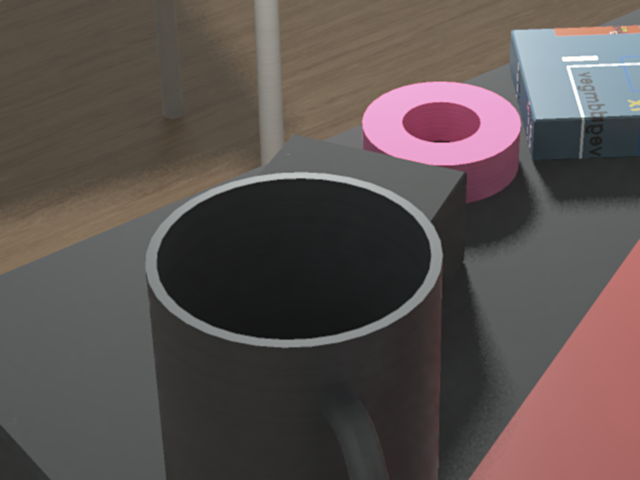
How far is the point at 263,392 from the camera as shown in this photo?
1.551 feet

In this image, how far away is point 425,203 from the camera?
0.643m

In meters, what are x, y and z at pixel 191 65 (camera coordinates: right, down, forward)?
(-0.184, -0.250, 2.578)

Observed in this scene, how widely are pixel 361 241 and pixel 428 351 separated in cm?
5.4

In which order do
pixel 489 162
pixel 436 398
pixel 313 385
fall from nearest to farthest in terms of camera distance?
1. pixel 313 385
2. pixel 436 398
3. pixel 489 162

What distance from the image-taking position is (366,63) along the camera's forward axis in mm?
2572

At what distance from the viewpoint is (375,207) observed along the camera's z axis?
523 millimetres

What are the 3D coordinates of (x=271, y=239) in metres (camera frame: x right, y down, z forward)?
(-0.015, 0.000, 0.539)

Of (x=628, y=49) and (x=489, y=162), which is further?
(x=628, y=49)

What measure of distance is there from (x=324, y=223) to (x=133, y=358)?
0.133 meters

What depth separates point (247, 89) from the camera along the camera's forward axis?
8.267 ft

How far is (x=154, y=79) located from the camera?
8.361ft

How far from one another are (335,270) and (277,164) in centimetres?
12.9

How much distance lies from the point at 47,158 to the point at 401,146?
5.637 ft

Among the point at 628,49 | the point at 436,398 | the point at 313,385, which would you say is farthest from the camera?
the point at 628,49

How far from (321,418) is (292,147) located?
214 mm

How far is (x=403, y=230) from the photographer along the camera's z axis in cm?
51.8

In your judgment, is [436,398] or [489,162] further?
[489,162]

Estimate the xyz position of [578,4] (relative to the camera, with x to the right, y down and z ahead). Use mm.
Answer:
(389, -354, 2701)

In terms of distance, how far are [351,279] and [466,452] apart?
0.287 feet

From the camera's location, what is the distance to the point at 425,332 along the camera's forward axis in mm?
486

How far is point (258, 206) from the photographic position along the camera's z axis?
20.91 inches
